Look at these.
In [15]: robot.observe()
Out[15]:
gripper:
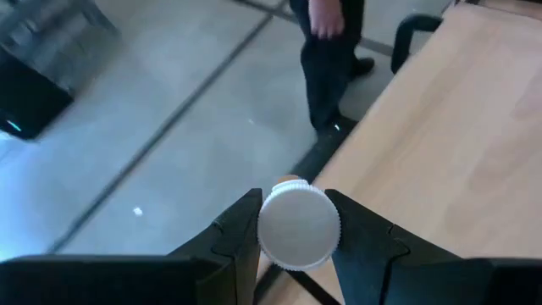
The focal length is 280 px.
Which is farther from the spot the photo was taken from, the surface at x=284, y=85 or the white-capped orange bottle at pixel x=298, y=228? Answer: The surface at x=284, y=85.
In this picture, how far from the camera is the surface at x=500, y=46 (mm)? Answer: 316 millimetres.
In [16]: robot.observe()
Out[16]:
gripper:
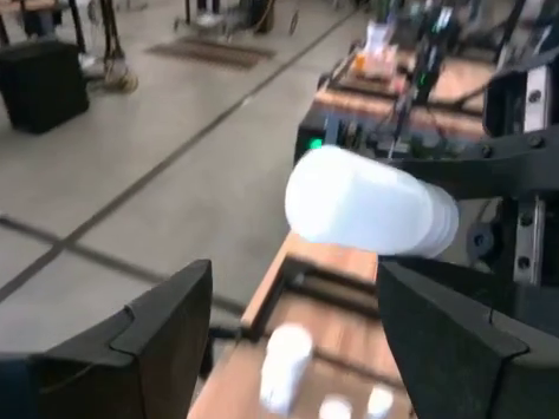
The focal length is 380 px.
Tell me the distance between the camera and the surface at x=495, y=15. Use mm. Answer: 2381 millimetres.
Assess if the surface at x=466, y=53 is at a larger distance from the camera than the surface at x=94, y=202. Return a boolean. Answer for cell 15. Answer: False
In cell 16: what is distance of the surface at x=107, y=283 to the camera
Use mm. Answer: 1734 millimetres.
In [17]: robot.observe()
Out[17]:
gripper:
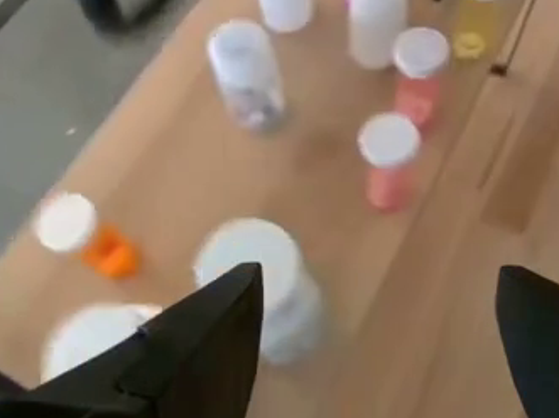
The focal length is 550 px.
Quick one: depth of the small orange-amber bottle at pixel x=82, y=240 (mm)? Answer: 249 millimetres.
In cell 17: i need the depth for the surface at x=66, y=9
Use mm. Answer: 1756 millimetres.
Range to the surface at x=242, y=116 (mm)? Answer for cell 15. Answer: 1645 millimetres.
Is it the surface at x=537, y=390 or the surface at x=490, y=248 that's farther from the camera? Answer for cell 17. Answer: The surface at x=490, y=248.
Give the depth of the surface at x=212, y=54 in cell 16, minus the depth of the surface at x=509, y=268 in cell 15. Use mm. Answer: 4650 millimetres.
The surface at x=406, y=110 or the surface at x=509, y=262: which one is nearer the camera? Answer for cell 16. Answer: The surface at x=509, y=262.
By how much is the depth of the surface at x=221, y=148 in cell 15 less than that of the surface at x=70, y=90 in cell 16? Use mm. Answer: 1347 millimetres.
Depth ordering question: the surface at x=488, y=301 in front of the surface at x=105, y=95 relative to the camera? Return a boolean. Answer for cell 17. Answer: True
